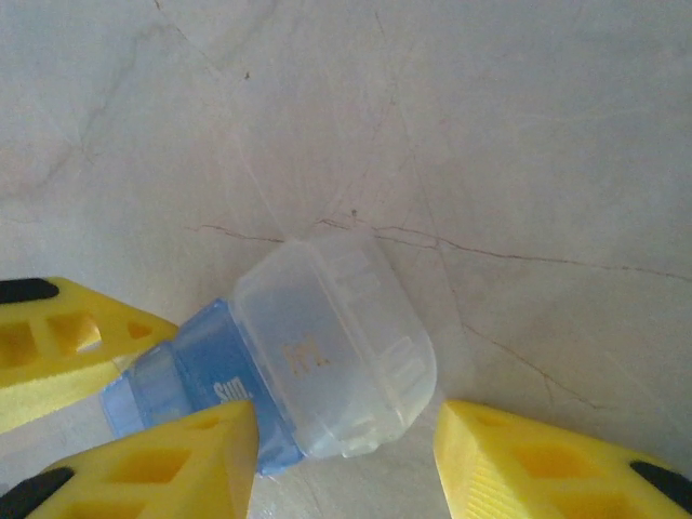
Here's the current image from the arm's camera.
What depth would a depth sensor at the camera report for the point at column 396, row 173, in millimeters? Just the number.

88

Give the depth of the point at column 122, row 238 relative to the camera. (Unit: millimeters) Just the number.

159

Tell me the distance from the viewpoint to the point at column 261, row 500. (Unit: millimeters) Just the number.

139

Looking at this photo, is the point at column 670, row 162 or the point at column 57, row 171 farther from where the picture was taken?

point at column 57, row 171

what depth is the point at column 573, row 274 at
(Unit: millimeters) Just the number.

72

